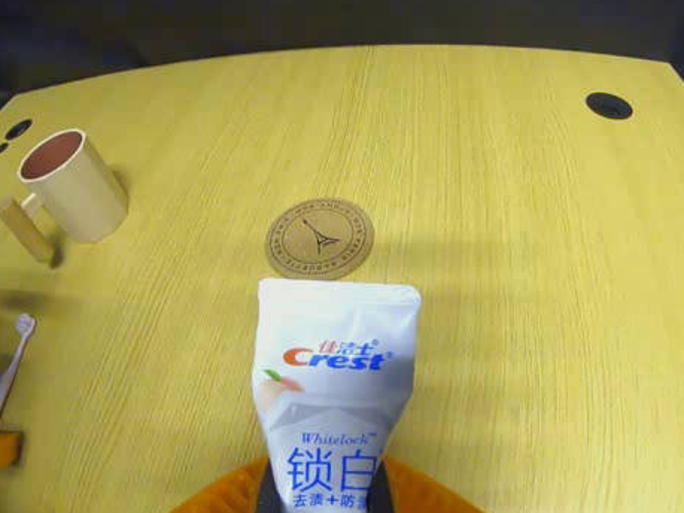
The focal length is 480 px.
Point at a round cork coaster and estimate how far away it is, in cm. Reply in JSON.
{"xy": [321, 230], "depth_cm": 40.9}
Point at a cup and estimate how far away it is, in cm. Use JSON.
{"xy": [69, 178], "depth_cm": 38.4}
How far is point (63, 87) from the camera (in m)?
0.725
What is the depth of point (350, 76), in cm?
56.9
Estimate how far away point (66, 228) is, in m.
0.431
